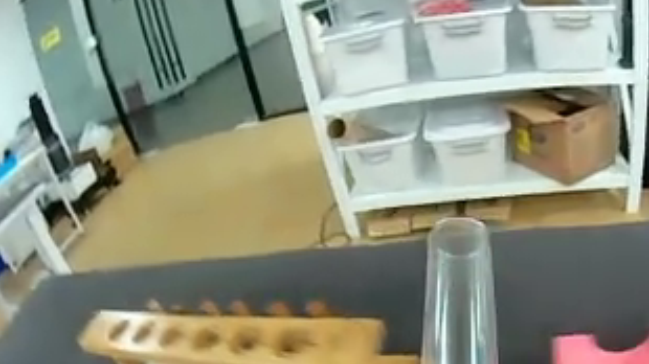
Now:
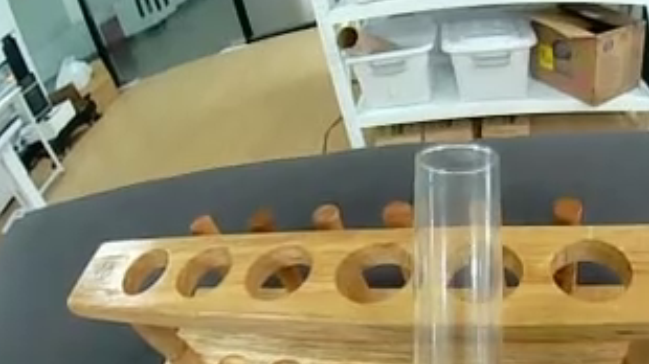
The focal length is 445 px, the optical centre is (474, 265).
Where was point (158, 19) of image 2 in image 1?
[175, 91]
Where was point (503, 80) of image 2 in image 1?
[482, 165]
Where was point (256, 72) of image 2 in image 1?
[267, 149]
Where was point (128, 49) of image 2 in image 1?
[149, 117]
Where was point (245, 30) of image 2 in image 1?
[258, 107]
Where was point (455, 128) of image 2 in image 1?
[441, 212]
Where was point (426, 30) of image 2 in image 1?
[411, 118]
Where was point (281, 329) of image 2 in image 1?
[173, 363]
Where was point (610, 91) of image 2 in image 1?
[584, 170]
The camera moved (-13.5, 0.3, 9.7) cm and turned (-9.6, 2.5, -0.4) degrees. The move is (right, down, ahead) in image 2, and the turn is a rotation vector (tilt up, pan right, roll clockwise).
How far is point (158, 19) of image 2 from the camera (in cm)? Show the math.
Same point in image 1: (175, 91)
Lens distortion: too large to triangulate
Depth ≈ 245.8 cm
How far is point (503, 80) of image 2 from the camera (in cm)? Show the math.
Same point in image 1: (482, 165)
Lens distortion: too large to triangulate
Depth ≈ 139.6 cm
